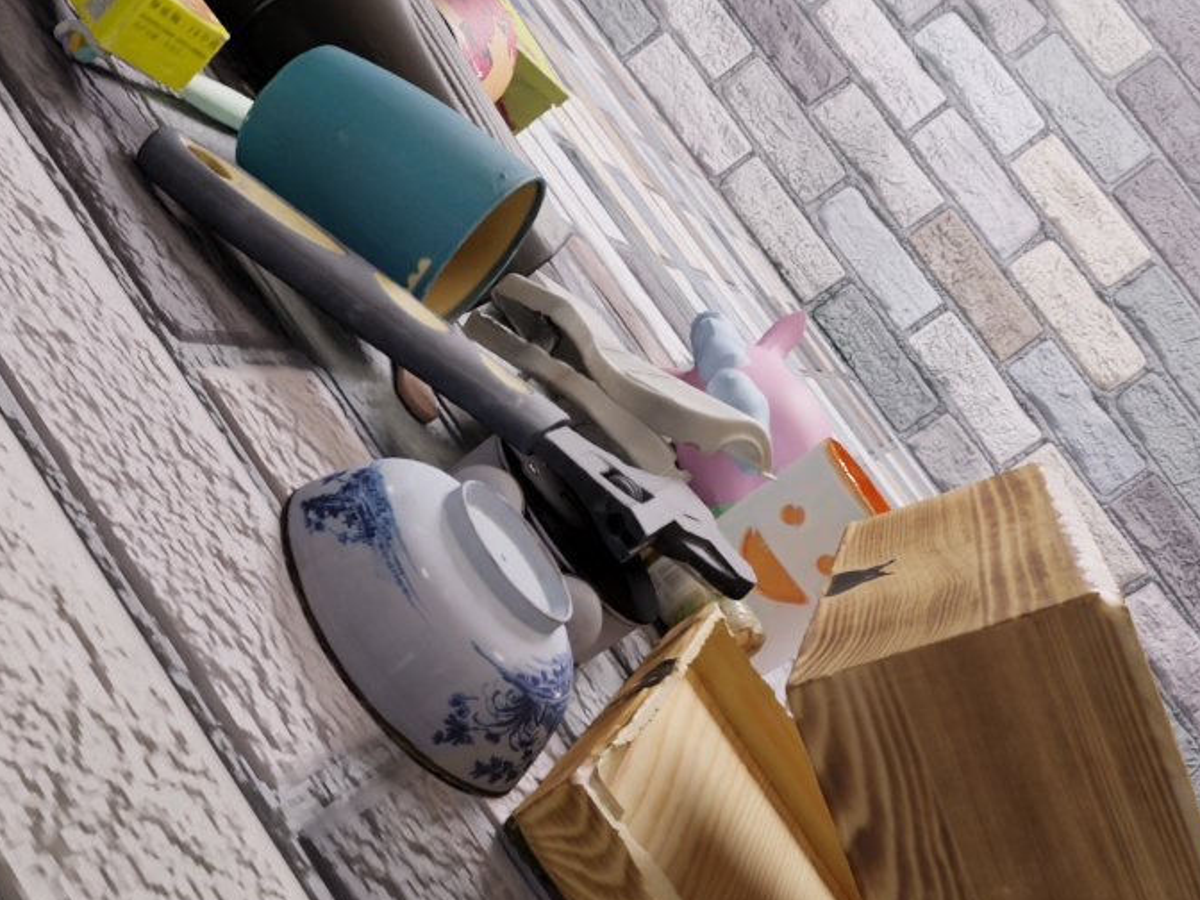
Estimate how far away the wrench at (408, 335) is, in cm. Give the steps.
Edge pixels: (143, 140), (746, 595)
Physical size across the view ≈ 27.2 cm
Size in pixels = √((746 - 143)² + (595 - 140)²) = 755 px
Focal length ≈ 1640 px
Depth = focal length · physical size / size in pixels = 1640 · 27.2 / 755 = 59.1 cm
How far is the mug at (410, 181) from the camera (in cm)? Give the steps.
Edge pixels: (268, 81), (512, 260)
Physical size across the view ≈ 12.2 cm
Size in pixels = √((512 - 268)² + (260 - 81)²) = 303 px
Depth = focal length · physical size / size in pixels = 1640 · 12.2 / 303 = 66.0 cm
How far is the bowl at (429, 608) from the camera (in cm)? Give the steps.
Edge pixels: (307, 482), (512, 789)
Physical size across the view ≈ 11.3 cm
Size in pixels = √((512 - 307)² + (789 - 482)²) = 369 px
Depth = focal length · physical size / size in pixels = 1640 · 11.3 / 369 = 50.2 cm
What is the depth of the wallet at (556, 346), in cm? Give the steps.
Edge pixels: (510, 277), (642, 425)
Physical size across the view ≈ 10.8 cm
Size in pixels = √((642 - 510)² + (425 - 277)²) = 198 px
Depth = focal length · physical size / size in pixels = 1640 · 10.8 / 198 = 89.5 cm
